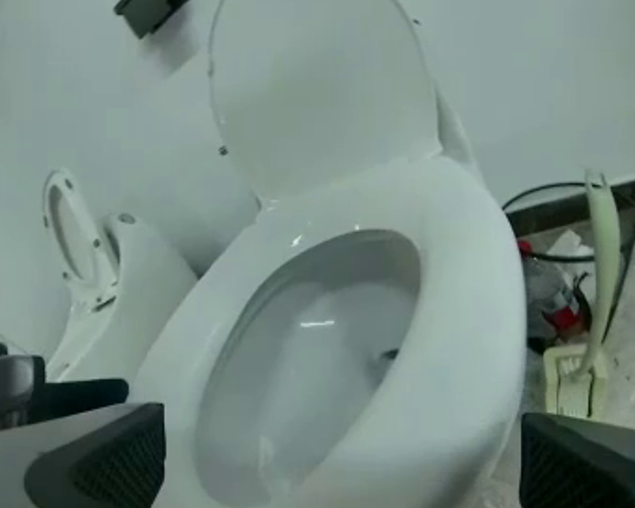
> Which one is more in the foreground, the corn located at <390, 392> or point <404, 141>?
Not in frame.
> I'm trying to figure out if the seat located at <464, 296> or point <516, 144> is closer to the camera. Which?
The seat located at <464, 296>.
